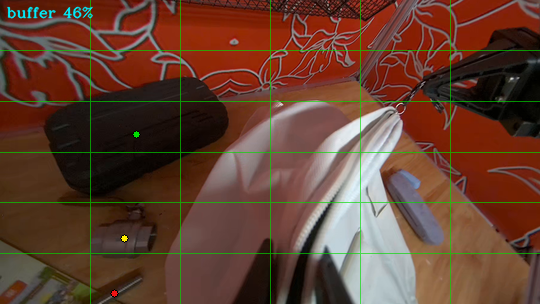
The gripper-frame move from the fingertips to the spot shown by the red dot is 22.0 centimeters left, 19.3 centimeters down and 8.2 centimeters forward.
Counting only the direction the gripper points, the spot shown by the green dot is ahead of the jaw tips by 22.7 centimeters.
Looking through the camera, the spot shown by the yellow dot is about 26.2 centimeters away.
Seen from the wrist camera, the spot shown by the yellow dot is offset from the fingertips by 21.6 centimeters left.
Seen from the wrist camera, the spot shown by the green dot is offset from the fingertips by 24.4 centimeters left.
